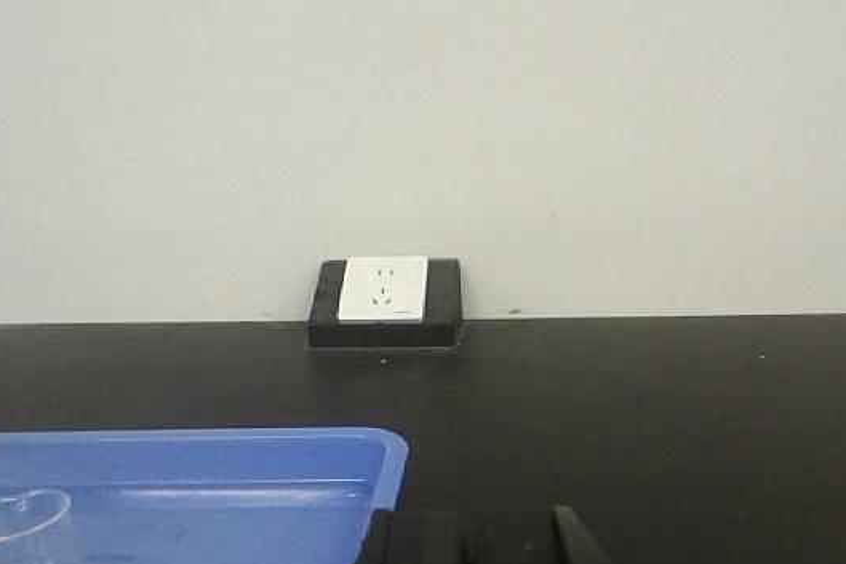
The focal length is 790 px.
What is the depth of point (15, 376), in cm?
73.7
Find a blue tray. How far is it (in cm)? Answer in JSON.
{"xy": [219, 536], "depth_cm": 46.9}
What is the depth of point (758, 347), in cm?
72.9
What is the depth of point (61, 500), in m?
0.415
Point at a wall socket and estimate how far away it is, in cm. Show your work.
Position in the image: (383, 288)
Edges: (341, 290), (426, 290)
Size in the image = 426 - 341 = 85 px
Actual size ≈ 8.6 cm
Distance = focal length * actual size / size in the image = 790 * 8.6 / 85 = 79.9 cm
